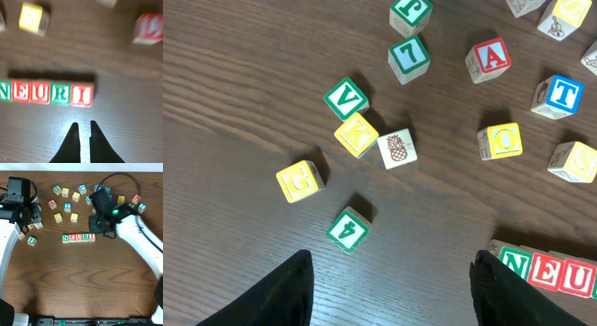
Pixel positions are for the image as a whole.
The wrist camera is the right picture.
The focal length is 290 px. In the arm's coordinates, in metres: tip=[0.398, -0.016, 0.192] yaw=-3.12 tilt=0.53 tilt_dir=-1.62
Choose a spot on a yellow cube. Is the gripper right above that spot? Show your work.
Yellow cube: pixel (299, 179)
Where the gripper would land: (380, 211)
Offset right in the image ≈ -0.073 m
Offset up in the image ≈ 0.031 m
Image right, in the arm's axes = (cos(yaw), sin(yaw)) = (cos(-3.12), sin(-3.12)) = (-1.000, -0.022)
Image up, in the arm's axes = (-sin(yaw), cos(yaw)) = (0.022, -1.000)
Move = offset right · image right + offset up · image up = -0.073 · (-1.000, -0.022) + 0.031 · (0.022, -1.000) = (0.074, -0.029) m
New position = tip + move = (0.398, -0.016) + (0.074, -0.029) = (0.472, -0.045) m
Distance to move = √(0.074² + (-0.029)²) = 0.079 m
Lined up (within 0.02 m)? 0.079 ≥ 0.02, so no
